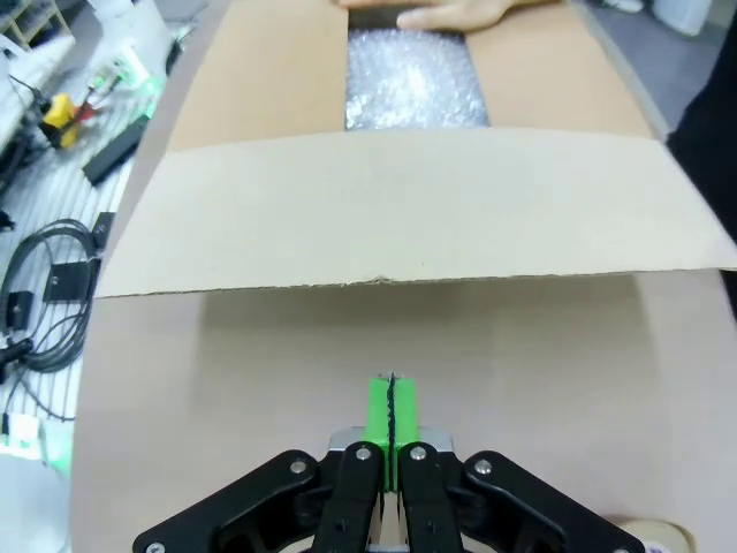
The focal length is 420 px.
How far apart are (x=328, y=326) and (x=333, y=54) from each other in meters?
0.209

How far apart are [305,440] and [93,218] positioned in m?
0.525

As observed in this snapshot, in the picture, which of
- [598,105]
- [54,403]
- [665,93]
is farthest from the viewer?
[665,93]

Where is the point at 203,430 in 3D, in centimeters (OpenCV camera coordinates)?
(-12.2, 10.5, 27.9)

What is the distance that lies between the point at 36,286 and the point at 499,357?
658 millimetres

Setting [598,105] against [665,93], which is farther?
[665,93]

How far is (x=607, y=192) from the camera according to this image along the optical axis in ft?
0.632

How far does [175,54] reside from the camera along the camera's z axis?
2.153ft

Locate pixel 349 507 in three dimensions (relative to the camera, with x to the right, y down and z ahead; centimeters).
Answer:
(-0.4, 4.8, 8.3)

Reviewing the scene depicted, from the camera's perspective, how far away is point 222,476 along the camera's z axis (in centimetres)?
26.4

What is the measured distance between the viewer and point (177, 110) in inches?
16.85

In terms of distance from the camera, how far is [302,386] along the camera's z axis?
291 millimetres

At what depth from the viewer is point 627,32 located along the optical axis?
1915 millimetres

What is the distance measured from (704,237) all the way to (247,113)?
0.956 feet

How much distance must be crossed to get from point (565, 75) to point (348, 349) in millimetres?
269

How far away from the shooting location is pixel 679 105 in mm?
1644

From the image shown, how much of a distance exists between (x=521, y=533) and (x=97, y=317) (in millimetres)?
371

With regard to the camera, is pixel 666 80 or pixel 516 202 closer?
pixel 516 202

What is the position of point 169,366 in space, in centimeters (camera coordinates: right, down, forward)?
(-15.8, 6.3, 30.1)

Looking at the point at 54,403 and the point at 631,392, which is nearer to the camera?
the point at 631,392

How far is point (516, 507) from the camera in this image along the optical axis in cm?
8.4

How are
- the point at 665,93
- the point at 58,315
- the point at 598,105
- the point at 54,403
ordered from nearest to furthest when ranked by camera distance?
1. the point at 598,105
2. the point at 54,403
3. the point at 58,315
4. the point at 665,93

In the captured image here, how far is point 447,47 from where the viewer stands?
301 mm
